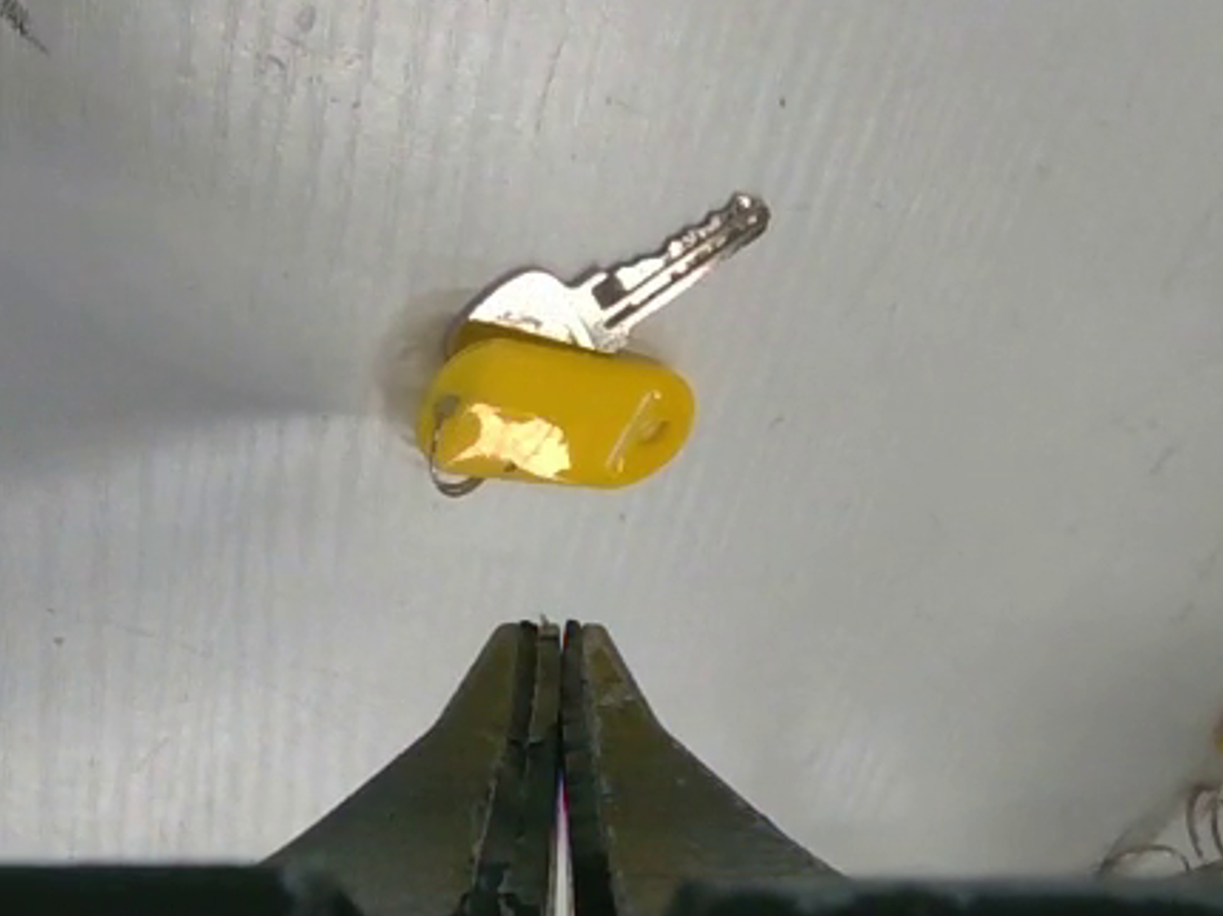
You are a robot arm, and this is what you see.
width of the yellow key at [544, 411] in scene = 20 millimeters.
